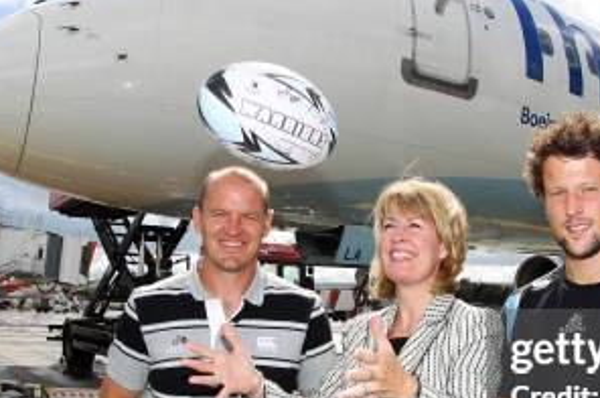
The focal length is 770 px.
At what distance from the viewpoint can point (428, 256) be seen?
2072mm

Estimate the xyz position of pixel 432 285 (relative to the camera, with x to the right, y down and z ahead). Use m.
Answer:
(0.37, 0.24, 2.11)

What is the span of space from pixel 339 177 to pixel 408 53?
47.0 inches

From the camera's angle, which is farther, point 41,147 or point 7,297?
point 7,297

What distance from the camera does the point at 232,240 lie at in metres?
2.33

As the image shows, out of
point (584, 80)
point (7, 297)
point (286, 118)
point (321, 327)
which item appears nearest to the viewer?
point (321, 327)

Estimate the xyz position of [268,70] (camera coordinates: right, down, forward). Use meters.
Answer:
(-0.17, -0.73, 4.44)

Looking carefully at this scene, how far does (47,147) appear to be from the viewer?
5.40m

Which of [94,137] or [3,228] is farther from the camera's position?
[3,228]

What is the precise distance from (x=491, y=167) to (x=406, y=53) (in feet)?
5.09

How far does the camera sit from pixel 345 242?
269 inches

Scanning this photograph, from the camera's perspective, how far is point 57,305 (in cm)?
5783

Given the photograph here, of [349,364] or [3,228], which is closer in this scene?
[349,364]

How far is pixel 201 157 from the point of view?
18.9 feet

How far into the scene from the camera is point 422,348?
1935 millimetres

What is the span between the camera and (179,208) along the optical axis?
647 centimetres

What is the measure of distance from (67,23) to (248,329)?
3.97 m

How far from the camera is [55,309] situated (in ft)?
185

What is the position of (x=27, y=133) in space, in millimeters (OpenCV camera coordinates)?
(-1795, -431, 5324)

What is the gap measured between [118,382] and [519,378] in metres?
1.20

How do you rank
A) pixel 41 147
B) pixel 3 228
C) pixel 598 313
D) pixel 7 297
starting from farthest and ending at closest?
pixel 7 297, pixel 3 228, pixel 41 147, pixel 598 313

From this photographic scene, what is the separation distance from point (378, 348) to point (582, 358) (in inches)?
22.7

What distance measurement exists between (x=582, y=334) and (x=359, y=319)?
0.64 metres
